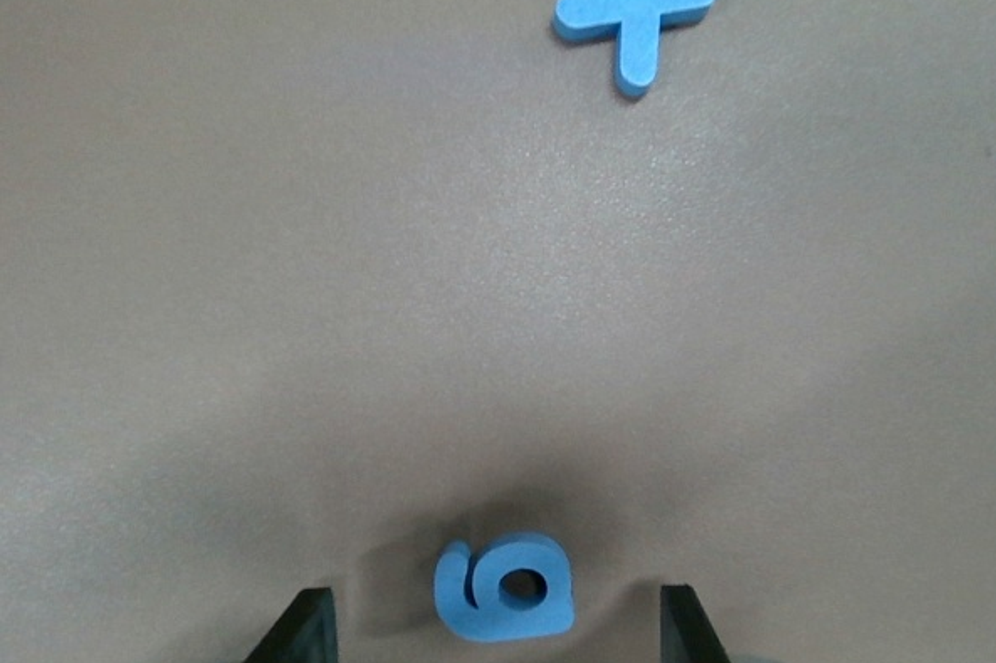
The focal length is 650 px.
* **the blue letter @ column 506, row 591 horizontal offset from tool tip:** right: 0.1 inches
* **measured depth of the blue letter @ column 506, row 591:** 6.2 inches
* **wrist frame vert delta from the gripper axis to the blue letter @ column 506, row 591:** up: 0.2 inches
